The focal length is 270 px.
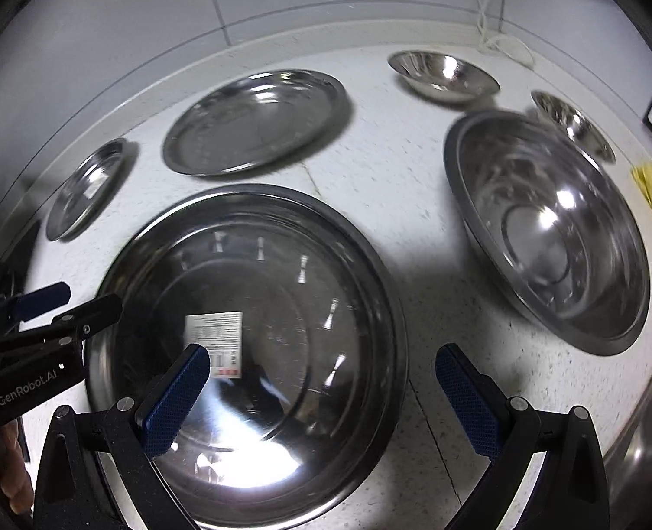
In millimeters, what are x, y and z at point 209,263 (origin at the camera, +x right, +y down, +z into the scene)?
(-85, -1, 181)

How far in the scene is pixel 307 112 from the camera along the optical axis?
272 mm

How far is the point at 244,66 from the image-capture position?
344mm

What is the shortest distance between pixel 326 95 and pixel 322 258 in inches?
8.71

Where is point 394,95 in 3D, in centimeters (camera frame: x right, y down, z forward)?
(8.9, -21.7, 28.6)

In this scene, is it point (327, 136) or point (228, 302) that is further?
point (327, 136)

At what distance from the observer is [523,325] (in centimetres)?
14.0

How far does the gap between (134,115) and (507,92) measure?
64.8 cm

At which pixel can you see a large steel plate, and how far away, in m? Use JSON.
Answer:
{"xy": [276, 290], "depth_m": 0.168}

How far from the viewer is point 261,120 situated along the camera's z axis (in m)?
0.281

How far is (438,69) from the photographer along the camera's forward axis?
0.884 ft

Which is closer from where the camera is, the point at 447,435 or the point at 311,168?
the point at 447,435

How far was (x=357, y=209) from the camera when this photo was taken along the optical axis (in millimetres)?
195

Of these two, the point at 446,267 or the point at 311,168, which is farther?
the point at 311,168

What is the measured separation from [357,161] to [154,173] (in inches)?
9.29

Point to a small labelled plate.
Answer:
(87, 186)

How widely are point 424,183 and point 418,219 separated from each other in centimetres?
3.9

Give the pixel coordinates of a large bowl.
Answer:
(549, 229)

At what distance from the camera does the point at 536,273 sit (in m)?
0.155

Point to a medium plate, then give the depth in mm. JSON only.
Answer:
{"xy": [258, 121], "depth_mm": 280}

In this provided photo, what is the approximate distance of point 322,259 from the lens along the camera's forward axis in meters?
0.168
